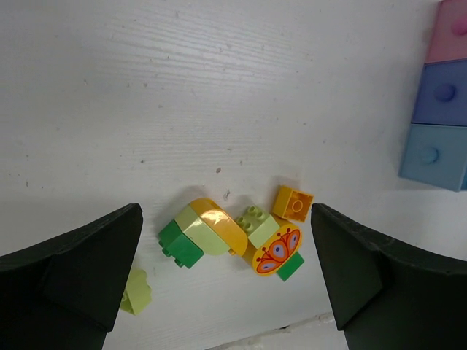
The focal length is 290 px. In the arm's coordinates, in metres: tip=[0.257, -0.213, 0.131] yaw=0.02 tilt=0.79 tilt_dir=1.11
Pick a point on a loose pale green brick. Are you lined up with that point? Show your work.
Loose pale green brick: pixel (136, 291)
Spot straight below the gripper: (173, 173)
Error right in the picture ≈ -0.041 m
Error up in the picture ≈ -0.091 m
Picture right, in the arm's axes = (cos(yaw), sin(yaw)) = (cos(0.02), sin(0.02)) = (1.000, 0.020)
Picture up, in the arm's axes = (-sin(yaw), cos(yaw)) = (-0.020, 1.000)
Move = error right × picture right + error up × picture up = -0.041 × (1.000, 0.020) + (-0.091) × (-0.020, 1.000) = (-0.039, -0.092) m
Target = tip + move = (0.257, -0.213) + (-0.039, -0.092) = (0.218, -0.305) m
Distance to move = √((-0.039)² + (-0.092)²) = 0.100 m
Lined up (within 0.02 m)? 0.100 ≥ 0.02, so no
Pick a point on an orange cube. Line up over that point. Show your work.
Orange cube: pixel (293, 202)
Spot straight below the gripper: (173, 173)
Error right in the picture ≈ 0.120 m
Error up in the picture ≈ -0.038 m
Picture right, in the arm's axes = (cos(yaw), sin(yaw)) = (cos(0.02), sin(0.02)) = (1.000, 0.020)
Picture up, in the arm's axes = (-sin(yaw), cos(yaw)) = (-0.020, 1.000)
Move = error right × picture right + error up × picture up = 0.120 × (1.000, 0.020) + (-0.038) × (-0.020, 1.000) = (0.121, -0.036) m
Target = tip + move = (0.257, -0.213) + (0.121, -0.036) = (0.378, -0.249) m
Distance to move = √(0.121² + (-0.036)²) = 0.126 m
Lined up before the move (within 0.02 m)? 0.126 ≥ 0.02, so no
